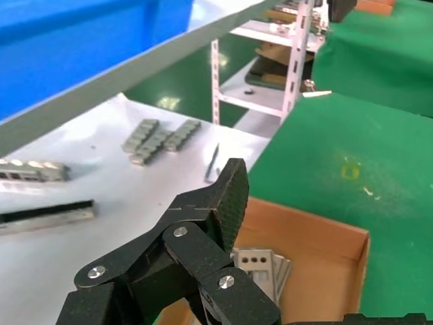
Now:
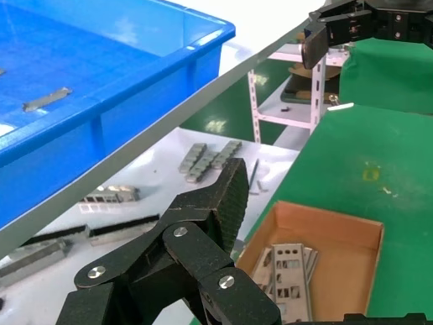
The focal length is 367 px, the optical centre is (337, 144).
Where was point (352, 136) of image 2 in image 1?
[330, 127]
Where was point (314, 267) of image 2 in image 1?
[285, 280]
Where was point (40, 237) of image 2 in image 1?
out of view
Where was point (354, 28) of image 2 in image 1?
out of view
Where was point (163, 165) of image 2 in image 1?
[103, 140]
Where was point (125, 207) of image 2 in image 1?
[49, 188]
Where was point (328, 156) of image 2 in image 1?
[303, 147]
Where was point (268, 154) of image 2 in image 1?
[230, 138]
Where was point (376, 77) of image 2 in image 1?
[352, 67]
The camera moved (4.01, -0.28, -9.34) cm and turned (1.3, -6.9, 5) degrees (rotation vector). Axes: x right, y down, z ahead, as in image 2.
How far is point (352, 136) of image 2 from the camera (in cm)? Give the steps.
In image 1: (330, 127)
Lens distortion: small
Without the rotation = (330, 127) rotated by (-1.3, 6.9, -5) degrees = (373, 134)
Disparity in x = 373 − 352 = 21 px
Pixels from centre = 373 − 337 = 36 px
Depth = (focal length × move right − pixels from centre × move ahead) / disparity = (367 × 4.01 − 36 × (-9.34)) / 21 = (1471.67 − (-336.24)) / 21 = 1807.91 / 21 = 86.1 cm
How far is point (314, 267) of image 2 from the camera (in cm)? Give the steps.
In image 1: (285, 280)
Lens distortion: small
Without the rotation = (285, 280) rotated by (-1.3, 6.9, -5) degrees = (342, 291)
Disparity in x = 342 − 314 = 28 px
Pixels from centre = 342 − 337 = 5 px
Depth = (focal length × move right − pixels from centre × move ahead) / disparity = (367 × 4.01 − 5 × (-9.34)) / 28 = (1471.67 − (-46.7)) / 28 = 1518.37 / 28 = 54.2 cm
